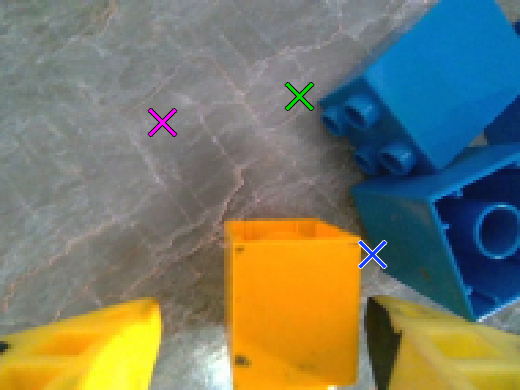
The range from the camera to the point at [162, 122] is 9.8 cm.
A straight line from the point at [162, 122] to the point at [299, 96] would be 4.4 cm long.
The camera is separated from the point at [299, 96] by 10.4 cm.
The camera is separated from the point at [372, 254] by 11.3 cm.
